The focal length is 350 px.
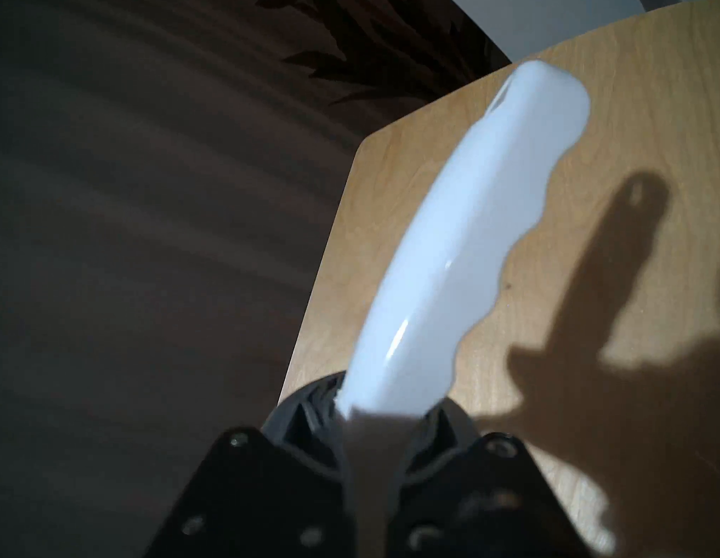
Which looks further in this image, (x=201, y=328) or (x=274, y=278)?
(x=274, y=278)

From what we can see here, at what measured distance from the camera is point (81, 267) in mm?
721

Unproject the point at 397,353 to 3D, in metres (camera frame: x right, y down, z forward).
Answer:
(0.008, 0.017, 0.079)

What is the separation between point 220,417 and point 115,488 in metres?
0.327

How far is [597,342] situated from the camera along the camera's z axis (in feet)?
0.458

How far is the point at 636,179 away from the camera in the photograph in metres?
0.143

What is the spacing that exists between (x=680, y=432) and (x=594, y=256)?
0.084 meters

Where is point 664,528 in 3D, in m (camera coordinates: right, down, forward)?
(0.110, 0.092, 0.093)

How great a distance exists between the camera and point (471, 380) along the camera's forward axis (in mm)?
187

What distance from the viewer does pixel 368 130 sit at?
1091 millimetres

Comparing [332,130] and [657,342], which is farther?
[332,130]

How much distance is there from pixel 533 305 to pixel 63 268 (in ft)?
3.047

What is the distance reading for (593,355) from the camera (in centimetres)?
14.0

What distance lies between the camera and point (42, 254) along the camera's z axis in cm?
67.4

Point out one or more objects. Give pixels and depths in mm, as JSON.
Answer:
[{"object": "lint roller", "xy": [453, 240], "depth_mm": 74}]

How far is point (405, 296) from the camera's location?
0.257 ft

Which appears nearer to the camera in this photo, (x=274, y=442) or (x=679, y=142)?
(x=274, y=442)

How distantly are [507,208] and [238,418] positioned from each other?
1.034 metres
